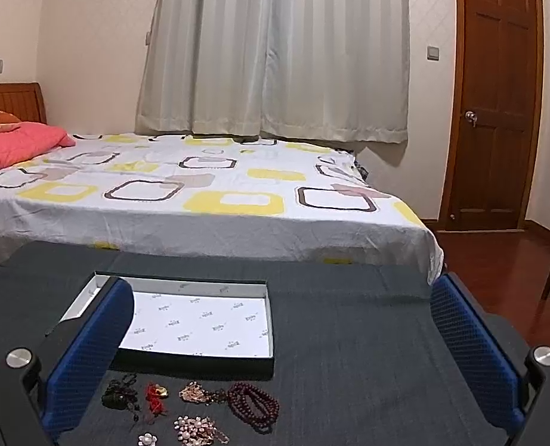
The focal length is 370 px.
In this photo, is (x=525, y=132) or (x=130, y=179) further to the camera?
(x=525, y=132)

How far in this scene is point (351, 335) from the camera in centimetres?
55.4

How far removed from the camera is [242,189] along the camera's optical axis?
1.10 meters

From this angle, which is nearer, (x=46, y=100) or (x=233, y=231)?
(x=233, y=231)

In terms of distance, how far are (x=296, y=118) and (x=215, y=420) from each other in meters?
1.94

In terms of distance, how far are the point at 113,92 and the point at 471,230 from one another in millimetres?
2721

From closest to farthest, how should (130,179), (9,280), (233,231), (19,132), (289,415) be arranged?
(289,415), (9,280), (233,231), (130,179), (19,132)

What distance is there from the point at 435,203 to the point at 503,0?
1616 mm

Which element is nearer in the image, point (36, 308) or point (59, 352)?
point (59, 352)

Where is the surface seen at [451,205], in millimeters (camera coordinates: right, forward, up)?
(1253, 2382, 97)

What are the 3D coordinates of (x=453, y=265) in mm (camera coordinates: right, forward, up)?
(1041, 1959, -272)

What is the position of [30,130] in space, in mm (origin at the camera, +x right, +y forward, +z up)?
(-1273, 1542, 437)

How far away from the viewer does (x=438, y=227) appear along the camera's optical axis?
243.3 centimetres

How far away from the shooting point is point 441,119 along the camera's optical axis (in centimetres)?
219.6

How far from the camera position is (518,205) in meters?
2.41

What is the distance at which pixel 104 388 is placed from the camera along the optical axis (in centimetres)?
40.6

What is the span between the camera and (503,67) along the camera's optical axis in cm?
205.3

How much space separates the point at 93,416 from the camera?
35.9cm

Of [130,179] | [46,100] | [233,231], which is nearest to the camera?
[233,231]

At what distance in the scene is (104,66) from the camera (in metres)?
2.09

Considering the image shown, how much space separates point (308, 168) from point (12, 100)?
1.96 meters

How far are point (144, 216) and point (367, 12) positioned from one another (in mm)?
1860

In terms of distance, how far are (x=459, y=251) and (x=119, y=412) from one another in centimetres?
223.5
